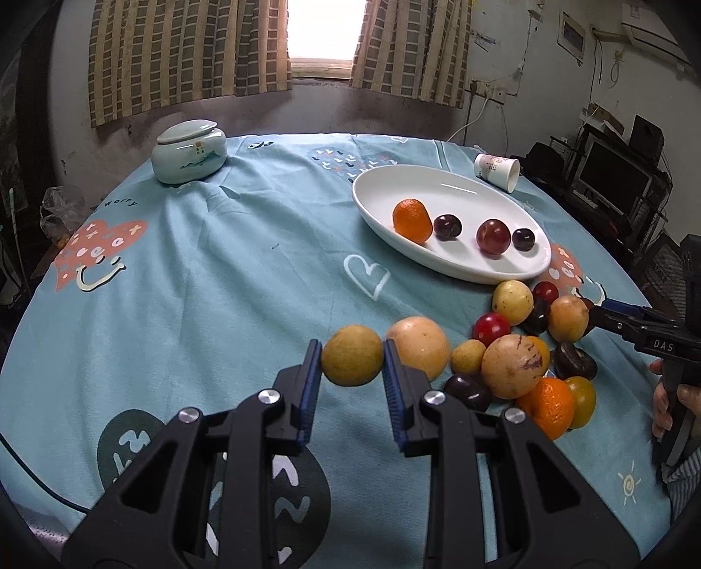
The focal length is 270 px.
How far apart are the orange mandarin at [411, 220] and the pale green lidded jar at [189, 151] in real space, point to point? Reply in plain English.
A string stretched from the orange mandarin to the pale green lidded jar would measure 0.335 meters.
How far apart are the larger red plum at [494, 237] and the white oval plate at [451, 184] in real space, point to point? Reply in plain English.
A string stretched from the larger red plum at [494, 237] to the white oval plate would measure 0.168 meters.
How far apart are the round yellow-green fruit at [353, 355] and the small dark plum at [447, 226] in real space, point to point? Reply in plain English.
A string stretched from the round yellow-green fruit at [353, 355] to the small dark plum at [447, 226] would measure 0.213 meters.
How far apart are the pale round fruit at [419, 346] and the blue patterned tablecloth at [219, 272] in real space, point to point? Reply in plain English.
A string stretched from the pale round fruit at [419, 346] to the blue patterned tablecloth would measure 0.175 meters.
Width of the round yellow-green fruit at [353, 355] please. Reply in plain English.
Edge to edge, the round yellow-green fruit at [353, 355] spans 0.026 meters.
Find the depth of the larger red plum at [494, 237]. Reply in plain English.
The distance between the lens and the larger red plum at [494, 237] is 0.252 meters.
